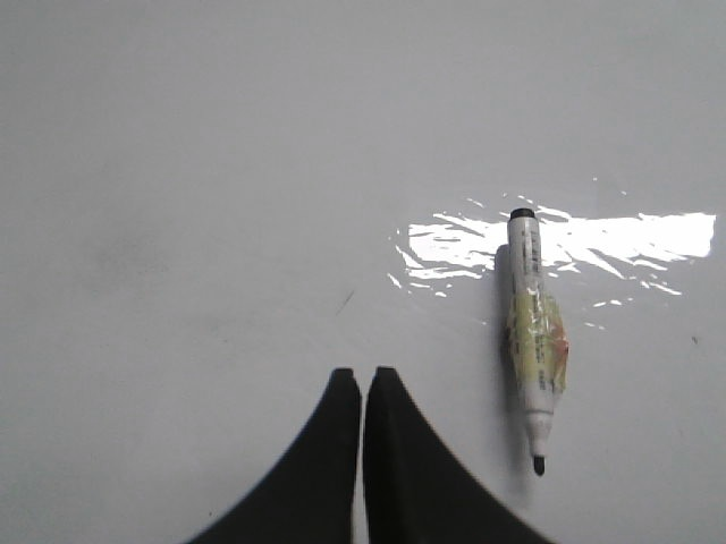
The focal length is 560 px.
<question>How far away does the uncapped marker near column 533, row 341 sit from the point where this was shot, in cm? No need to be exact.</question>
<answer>It's 27 cm away.</answer>
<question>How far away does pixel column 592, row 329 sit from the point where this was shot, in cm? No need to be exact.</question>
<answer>It's 29 cm away.</answer>
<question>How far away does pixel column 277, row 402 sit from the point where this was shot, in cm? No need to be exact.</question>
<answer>It's 28 cm away.</answer>
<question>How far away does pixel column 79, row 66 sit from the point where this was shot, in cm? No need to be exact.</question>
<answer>It's 39 cm away.</answer>
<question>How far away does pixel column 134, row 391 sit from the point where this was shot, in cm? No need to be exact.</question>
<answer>It's 29 cm away.</answer>
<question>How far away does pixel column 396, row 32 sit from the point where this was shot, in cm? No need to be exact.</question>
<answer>It's 39 cm away.</answer>
